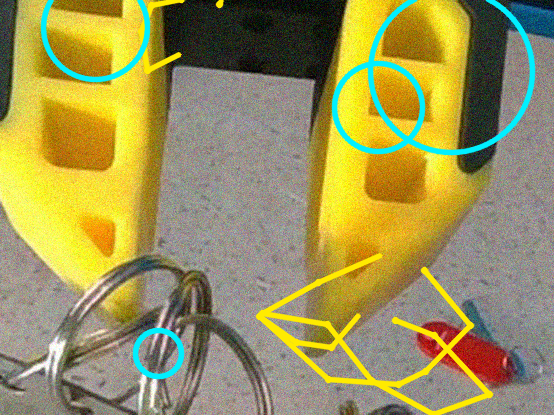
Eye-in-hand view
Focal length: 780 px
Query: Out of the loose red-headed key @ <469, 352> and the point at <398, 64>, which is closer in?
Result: The point at <398, 64> is nearer.
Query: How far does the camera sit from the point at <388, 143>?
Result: Close to 12.1 cm.
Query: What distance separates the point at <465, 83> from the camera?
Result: Approximately 12.4 cm.
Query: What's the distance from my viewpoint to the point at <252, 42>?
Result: It's 17.1 cm away.
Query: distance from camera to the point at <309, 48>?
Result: Estimated at 17.2 cm.
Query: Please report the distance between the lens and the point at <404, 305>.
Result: I'd say 38.2 cm.
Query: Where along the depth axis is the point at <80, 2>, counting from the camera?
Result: Looks like 12.7 cm.
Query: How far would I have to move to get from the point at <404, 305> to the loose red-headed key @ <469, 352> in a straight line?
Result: That's roughly 4.1 cm.
